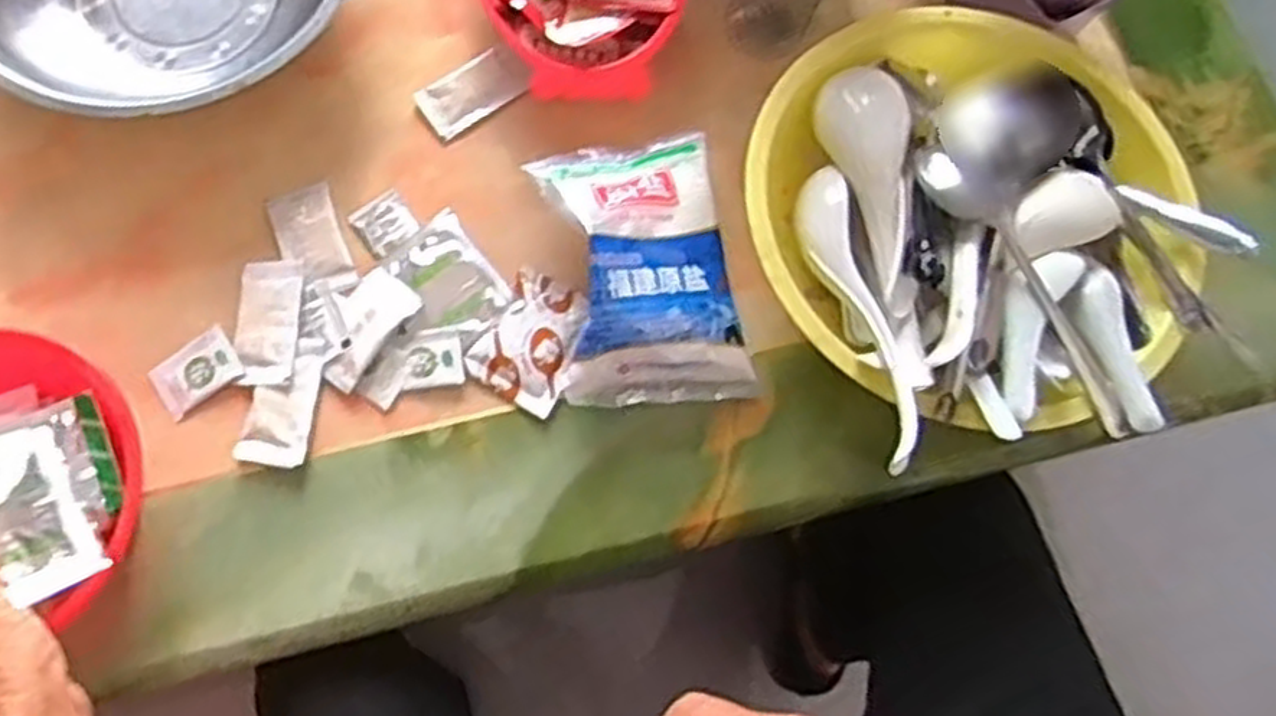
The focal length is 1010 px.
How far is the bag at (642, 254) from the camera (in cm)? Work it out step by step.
Edges: (620, 150), (663, 403)
Actual span parallel to the image plane ≈ 15.1 cm
Span in the image = sqrt((663 - 620)^2 + (403 - 150)^2) = 257 px
Depth = focal length * actual span / span in the image = 1010 * 15.1 / 257 = 59.3 cm
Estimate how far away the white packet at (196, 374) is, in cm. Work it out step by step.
Edges: (158, 397), (234, 348)
Actual span parallel to the image plane ≈ 5.4 cm
Span in the image = sqrt((234 - 158)^2 + (397 - 348)^2) = 90 px
Depth = focal length * actual span / span in the image = 1010 * 5.4 / 90 = 60.6 cm
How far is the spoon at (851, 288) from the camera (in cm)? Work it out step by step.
Edges: (810, 176), (916, 445)
Actual span parallel to the image plane ≈ 15.8 cm
Span in the image = sqrt((916 - 810)^2 + (445 - 176)^2) = 289 px
Depth = focal length * actual span / span in the image = 1010 * 15.8 / 289 = 55.2 cm
